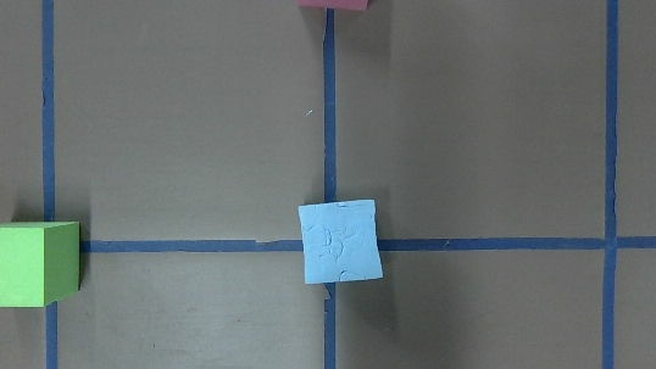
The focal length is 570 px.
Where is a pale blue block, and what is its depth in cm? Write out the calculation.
Location: (339, 230)
Edge pixels: (337, 202), (344, 281)
Size in the image = √((344 − 337)² + (281 − 202)²) = 79 px
Physical size ≈ 6.0 cm
Depth = focal length × physical size / size in the image = 570 × 6.0 / 79 = 43.3 cm
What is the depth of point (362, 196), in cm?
48.7
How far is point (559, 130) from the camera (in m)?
0.485
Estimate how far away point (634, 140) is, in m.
0.484
